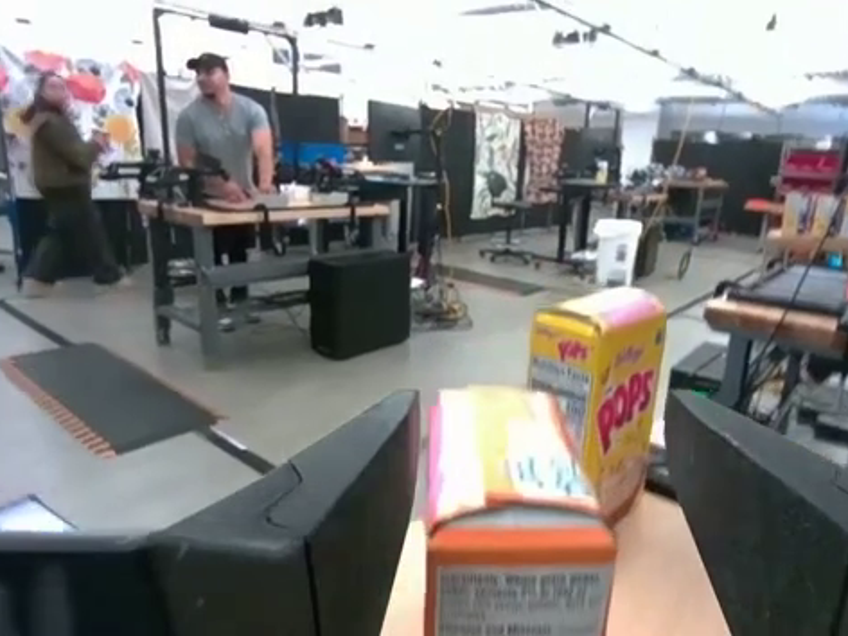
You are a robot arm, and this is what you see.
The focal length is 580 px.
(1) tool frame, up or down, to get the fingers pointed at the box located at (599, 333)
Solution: Move down.
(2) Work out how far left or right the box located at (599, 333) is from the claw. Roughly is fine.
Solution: Looks like 4 cm right.
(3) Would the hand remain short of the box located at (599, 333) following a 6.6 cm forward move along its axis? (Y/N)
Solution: Y
